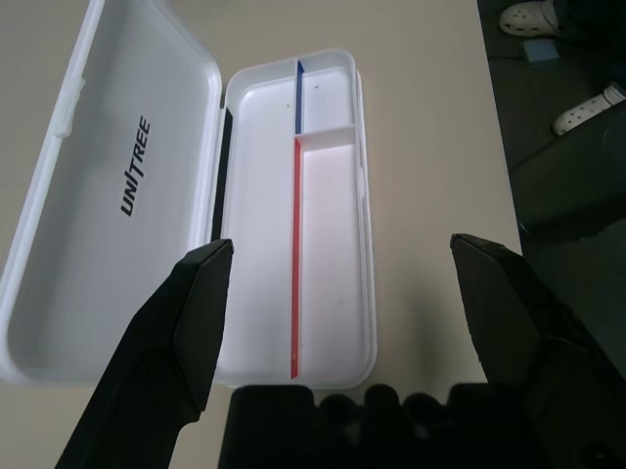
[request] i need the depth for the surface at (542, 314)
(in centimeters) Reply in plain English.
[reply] The camera is separated from the surface at (542, 314) by 7.7 centimeters.
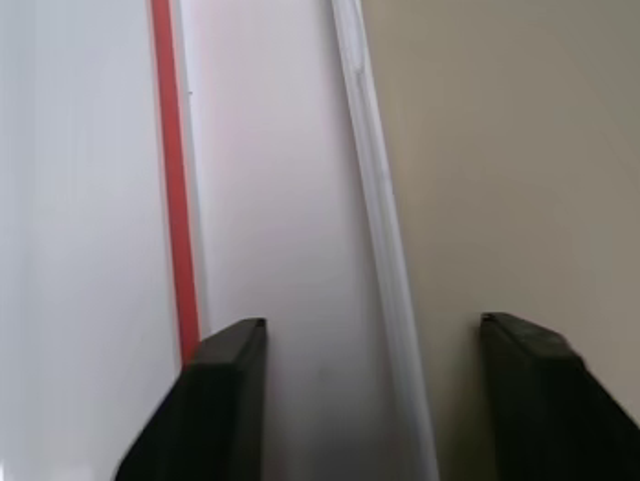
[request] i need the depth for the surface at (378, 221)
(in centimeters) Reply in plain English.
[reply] The camera is separated from the surface at (378, 221) by 13.1 centimeters.
